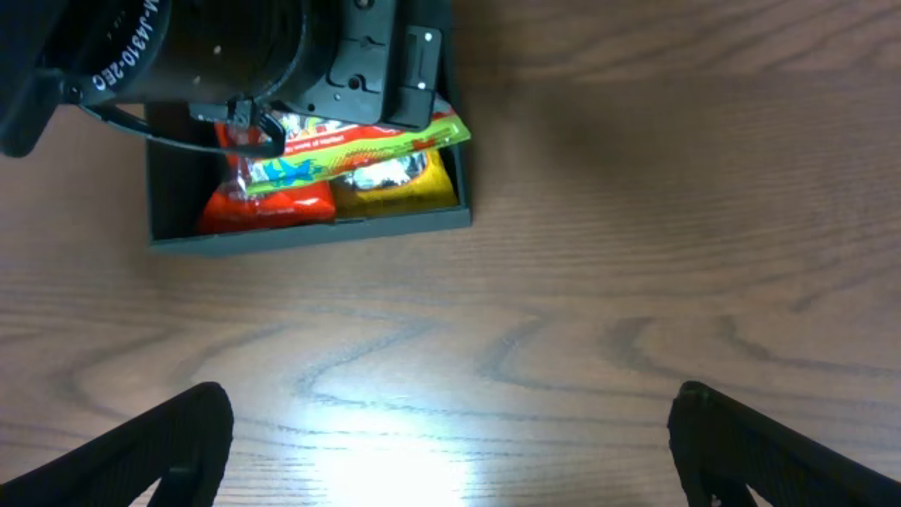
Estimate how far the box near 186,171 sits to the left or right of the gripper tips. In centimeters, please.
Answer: 18.3 centimeters left.
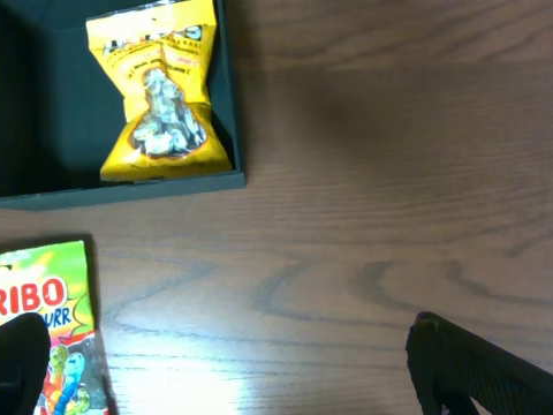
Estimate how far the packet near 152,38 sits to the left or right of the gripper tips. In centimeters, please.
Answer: 6.4 centimeters left.
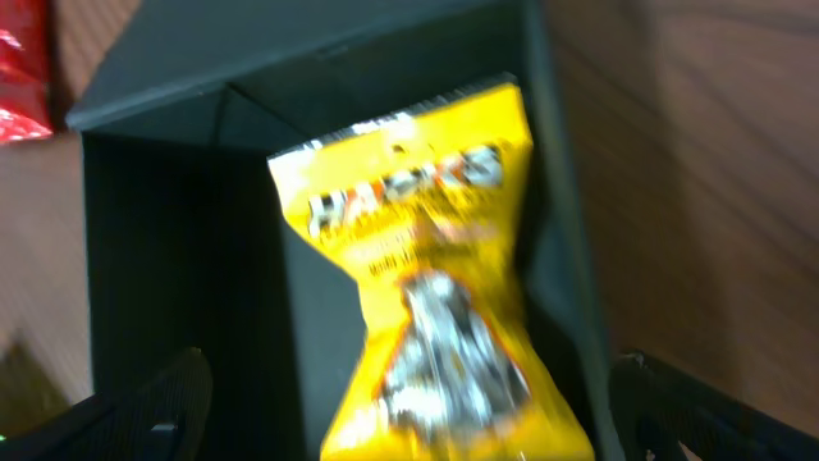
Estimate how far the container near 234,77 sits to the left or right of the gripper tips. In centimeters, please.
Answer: 6.7 centimeters left.
